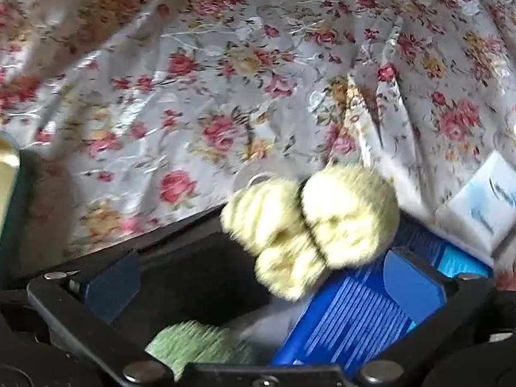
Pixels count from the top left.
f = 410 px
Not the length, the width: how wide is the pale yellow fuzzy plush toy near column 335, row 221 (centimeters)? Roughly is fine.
Around 5 cm.

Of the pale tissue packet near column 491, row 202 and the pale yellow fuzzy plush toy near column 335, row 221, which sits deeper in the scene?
The pale tissue packet.

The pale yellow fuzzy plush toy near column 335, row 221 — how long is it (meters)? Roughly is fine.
Around 0.08 m.

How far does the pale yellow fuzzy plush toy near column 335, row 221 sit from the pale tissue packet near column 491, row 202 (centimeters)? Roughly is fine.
Around 15 cm.

